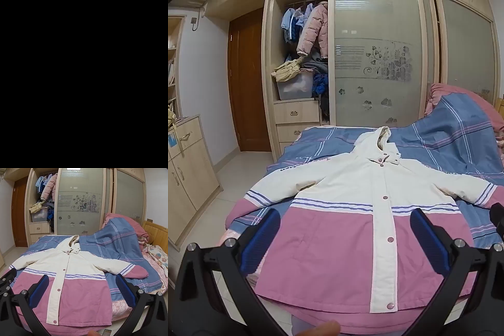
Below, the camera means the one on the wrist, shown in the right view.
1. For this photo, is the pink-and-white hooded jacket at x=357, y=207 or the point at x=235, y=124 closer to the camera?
The closer one is the pink-and-white hooded jacket at x=357, y=207.
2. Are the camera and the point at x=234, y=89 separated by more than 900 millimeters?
yes
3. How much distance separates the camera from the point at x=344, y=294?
237 millimeters, roughly.
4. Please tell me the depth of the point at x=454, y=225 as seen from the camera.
I'd say 336 millimeters.
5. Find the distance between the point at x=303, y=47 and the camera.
About 985 millimeters from the camera.
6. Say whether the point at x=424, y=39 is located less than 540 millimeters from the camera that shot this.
no
